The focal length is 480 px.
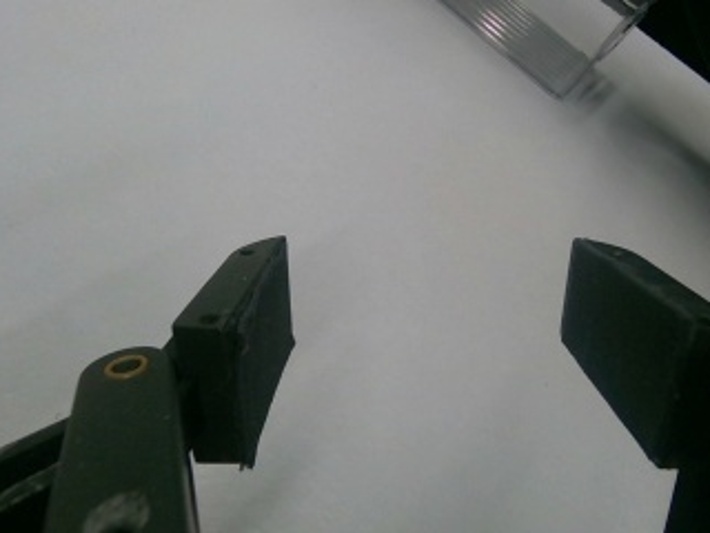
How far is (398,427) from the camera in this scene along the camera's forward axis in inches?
6.73

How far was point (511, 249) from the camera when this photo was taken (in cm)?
24.0

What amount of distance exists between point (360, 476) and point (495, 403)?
0.213 ft

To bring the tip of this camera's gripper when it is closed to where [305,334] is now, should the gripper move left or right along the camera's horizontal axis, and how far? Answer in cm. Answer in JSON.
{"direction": "left", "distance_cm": 3.4}

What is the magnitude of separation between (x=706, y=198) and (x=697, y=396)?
0.35m

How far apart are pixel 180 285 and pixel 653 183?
1.048ft

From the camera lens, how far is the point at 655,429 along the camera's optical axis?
0.07m

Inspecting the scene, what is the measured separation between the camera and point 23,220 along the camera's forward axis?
0.540 feet

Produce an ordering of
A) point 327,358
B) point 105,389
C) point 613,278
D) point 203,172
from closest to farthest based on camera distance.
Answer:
point 105,389 → point 613,278 → point 327,358 → point 203,172

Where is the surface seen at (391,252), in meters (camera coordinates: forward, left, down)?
(0.212, -0.016, -0.006)

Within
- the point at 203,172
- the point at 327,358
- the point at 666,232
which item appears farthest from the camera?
the point at 666,232

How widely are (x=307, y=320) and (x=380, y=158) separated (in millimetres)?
100

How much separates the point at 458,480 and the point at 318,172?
0.14 m

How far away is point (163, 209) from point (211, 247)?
23 millimetres

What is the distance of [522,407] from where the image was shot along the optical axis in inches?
7.60

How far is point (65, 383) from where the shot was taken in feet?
0.47

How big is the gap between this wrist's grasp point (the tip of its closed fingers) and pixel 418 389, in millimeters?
84

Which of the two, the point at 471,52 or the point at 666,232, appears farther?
the point at 471,52

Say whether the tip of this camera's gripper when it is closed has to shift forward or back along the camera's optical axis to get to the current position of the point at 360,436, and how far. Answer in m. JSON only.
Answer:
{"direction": "forward", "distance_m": 0.054}

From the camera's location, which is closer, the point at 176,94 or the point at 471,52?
the point at 176,94

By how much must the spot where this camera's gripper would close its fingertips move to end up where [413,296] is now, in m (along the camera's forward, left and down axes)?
(0.093, -0.010, 0.011)

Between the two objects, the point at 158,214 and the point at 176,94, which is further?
the point at 176,94

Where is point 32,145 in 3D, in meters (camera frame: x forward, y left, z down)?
(0.180, 0.117, -0.044)

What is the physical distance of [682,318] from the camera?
0.224 feet

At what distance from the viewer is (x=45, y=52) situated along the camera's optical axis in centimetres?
20.5

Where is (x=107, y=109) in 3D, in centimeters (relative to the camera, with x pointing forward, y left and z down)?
(20.0, 10.0, -6.3)

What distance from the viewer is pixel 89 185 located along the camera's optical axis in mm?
180
